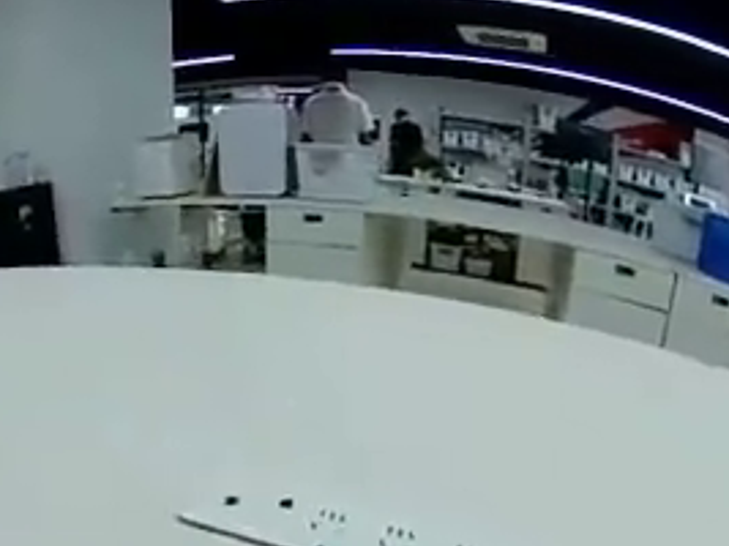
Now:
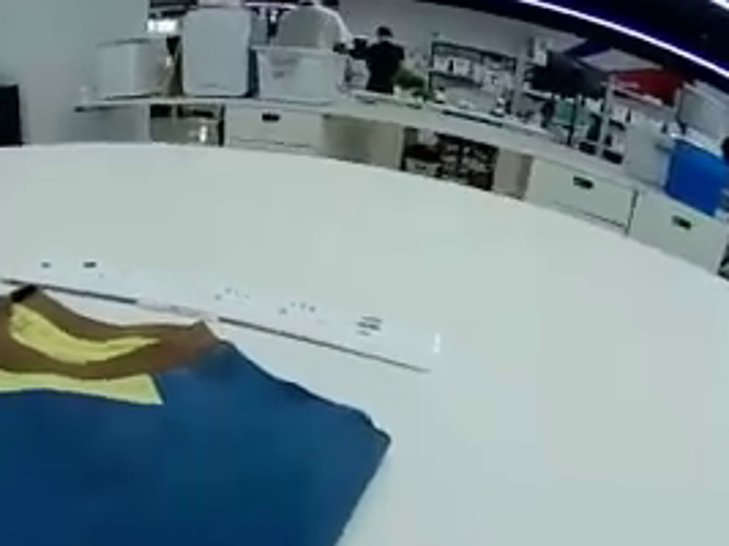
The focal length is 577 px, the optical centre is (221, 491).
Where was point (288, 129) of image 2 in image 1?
[331, 230]
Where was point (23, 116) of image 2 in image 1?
[58, 215]
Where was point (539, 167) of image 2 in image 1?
[582, 260]
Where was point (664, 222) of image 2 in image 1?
[705, 303]
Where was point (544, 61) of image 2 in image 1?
[552, 128]
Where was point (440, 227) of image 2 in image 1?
[581, 402]
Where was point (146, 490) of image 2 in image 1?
out of view
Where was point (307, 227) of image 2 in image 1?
[471, 421]
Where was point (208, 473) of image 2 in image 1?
out of view
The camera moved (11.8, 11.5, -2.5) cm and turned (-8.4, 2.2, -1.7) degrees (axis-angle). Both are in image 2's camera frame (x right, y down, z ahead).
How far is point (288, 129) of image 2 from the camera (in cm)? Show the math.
In image 1: (331, 230)
Lens distortion: too large to triangulate
Depth ≈ 180.6 cm
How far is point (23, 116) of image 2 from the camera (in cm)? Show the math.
In image 1: (58, 215)
Lens distortion: too large to triangulate
Depth ≈ 213.3 cm
